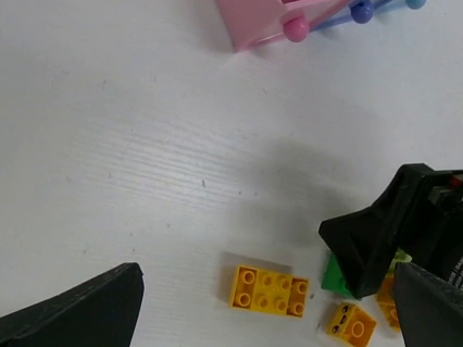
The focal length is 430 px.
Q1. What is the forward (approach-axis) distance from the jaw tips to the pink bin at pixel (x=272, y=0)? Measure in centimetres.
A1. Approximately 20.2 centimetres

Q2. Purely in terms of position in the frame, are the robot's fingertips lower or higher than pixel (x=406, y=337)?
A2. Higher

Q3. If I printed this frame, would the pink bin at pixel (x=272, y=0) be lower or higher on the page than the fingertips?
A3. Higher

